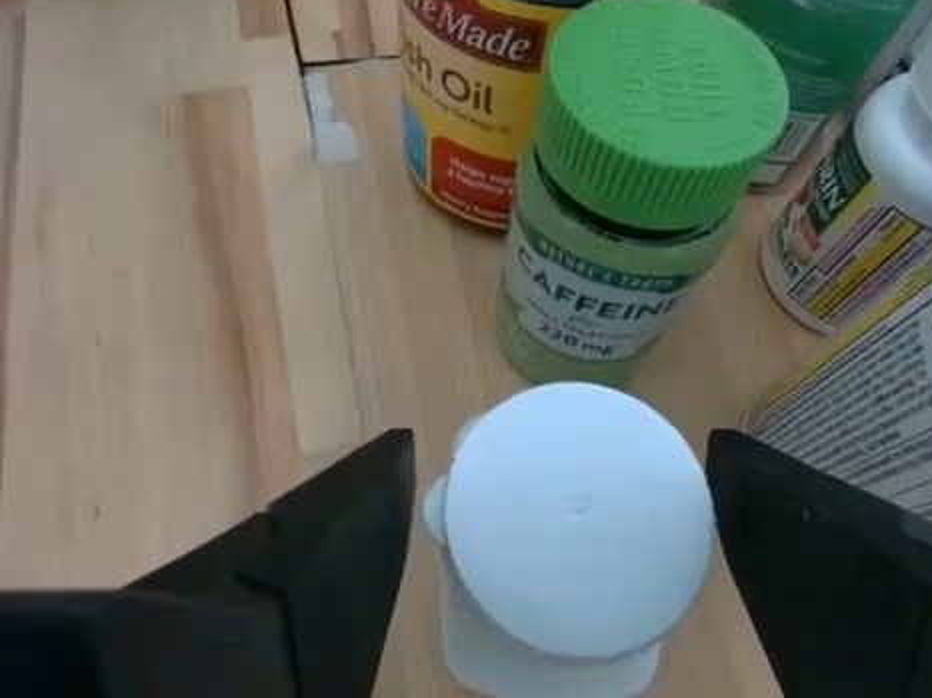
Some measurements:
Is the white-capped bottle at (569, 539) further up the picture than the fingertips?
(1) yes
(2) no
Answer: (2) no
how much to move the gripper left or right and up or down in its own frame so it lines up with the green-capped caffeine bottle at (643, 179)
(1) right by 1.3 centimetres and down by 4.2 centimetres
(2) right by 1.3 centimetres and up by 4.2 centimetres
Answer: (2) right by 1.3 centimetres and up by 4.2 centimetres
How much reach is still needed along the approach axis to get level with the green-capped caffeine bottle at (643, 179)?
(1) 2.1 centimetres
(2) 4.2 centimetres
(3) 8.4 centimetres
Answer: (1) 2.1 centimetres
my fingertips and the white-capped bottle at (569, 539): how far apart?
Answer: 2.3 centimetres
